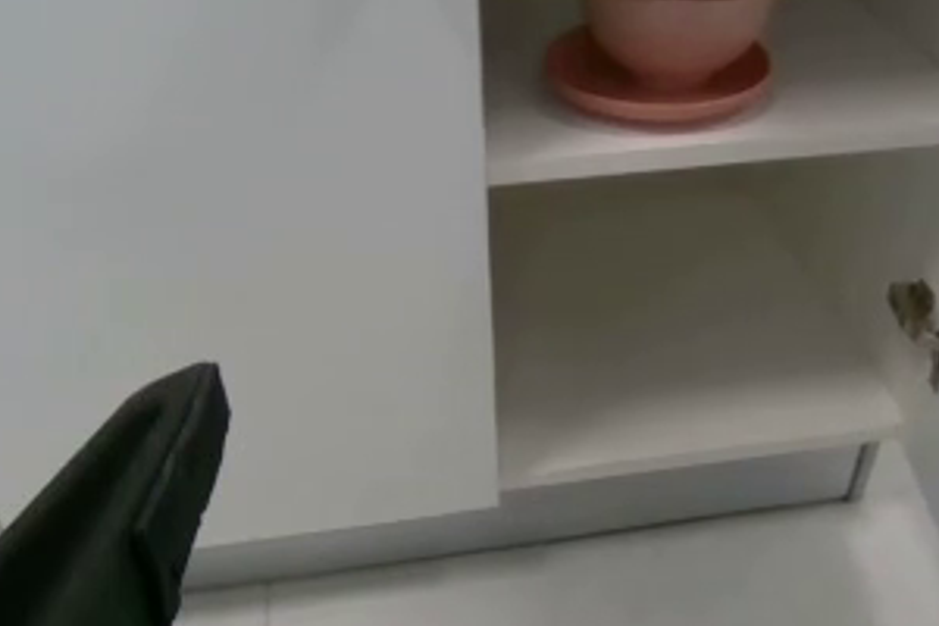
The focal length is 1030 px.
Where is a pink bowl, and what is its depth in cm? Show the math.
Pixel: (677, 4)
Endpoints: (590, 20), (765, 20)
Apparent size = 765 - 590 = 175 px
True size: about 11.9 cm
Depth = focal length * true size / apparent size = 1030 * 11.9 / 175 = 70.0 cm
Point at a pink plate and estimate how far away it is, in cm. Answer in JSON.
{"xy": [593, 82], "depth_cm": 71.7}
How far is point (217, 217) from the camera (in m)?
0.624
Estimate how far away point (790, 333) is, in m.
0.958
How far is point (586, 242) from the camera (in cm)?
104.4
